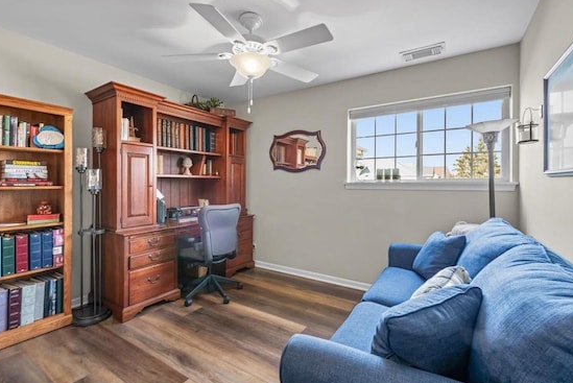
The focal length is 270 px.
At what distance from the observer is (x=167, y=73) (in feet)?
10.0

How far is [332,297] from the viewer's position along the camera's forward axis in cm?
290

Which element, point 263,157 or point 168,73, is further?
point 263,157

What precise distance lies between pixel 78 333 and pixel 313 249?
7.87ft

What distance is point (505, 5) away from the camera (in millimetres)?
1846

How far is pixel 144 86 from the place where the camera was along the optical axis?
3.17 meters

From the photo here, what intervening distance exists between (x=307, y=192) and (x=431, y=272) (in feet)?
6.04

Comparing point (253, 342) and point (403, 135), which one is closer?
point (253, 342)

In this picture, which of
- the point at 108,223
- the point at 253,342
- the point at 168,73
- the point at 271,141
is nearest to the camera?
the point at 253,342

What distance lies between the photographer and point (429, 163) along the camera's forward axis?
285 centimetres

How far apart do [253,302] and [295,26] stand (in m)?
2.55

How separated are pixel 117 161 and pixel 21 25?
1.24 metres

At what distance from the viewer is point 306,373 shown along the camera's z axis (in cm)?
90

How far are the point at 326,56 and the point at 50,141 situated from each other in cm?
250

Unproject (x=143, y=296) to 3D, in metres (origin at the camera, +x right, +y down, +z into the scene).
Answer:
(-1.33, 0.98, 2.54)

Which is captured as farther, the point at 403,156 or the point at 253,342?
the point at 403,156

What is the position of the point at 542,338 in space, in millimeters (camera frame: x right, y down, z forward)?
(612, 351, 658)

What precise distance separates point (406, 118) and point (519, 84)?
0.95 metres

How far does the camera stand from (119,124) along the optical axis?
2.43 metres

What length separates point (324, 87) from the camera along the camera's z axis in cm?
334

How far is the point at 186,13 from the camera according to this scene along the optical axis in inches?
76.4

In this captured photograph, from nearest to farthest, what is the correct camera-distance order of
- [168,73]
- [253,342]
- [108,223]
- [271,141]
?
1. [253,342]
2. [108,223]
3. [168,73]
4. [271,141]

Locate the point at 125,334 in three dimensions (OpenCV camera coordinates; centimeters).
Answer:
(-127, 113, 218)
